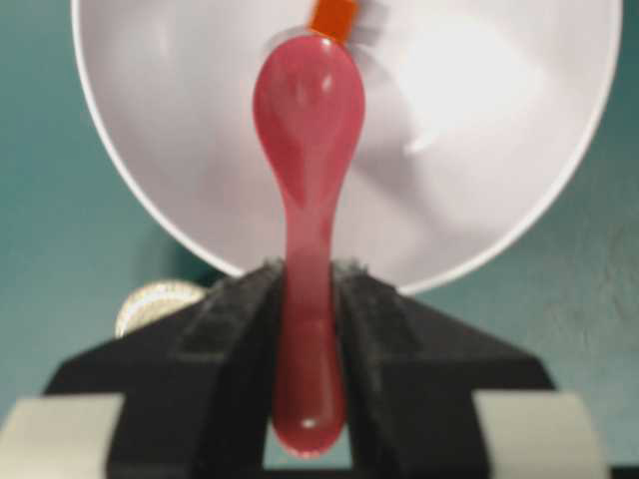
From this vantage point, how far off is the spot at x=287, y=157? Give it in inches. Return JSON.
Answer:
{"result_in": 6.7}
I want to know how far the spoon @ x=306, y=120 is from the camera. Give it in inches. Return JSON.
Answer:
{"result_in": 6.7}
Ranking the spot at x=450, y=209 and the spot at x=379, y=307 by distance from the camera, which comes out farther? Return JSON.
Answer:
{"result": "spot at x=450, y=209"}
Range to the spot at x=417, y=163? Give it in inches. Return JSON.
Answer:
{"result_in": 9.2}
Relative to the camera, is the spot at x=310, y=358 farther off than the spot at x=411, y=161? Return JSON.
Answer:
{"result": false}
